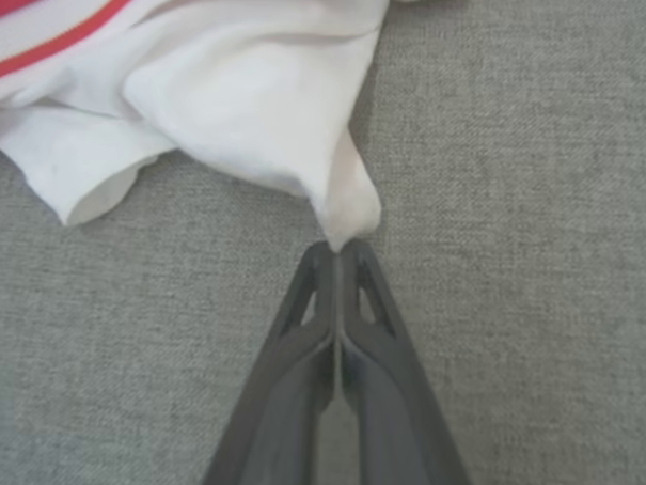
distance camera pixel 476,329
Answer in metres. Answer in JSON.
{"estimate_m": 0.100}

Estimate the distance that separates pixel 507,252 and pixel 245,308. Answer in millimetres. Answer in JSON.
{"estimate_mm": 57}

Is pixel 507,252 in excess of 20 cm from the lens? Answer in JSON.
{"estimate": false}

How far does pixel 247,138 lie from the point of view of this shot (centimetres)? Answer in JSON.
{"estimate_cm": 10.6}

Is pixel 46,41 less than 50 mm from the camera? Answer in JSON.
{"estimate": false}

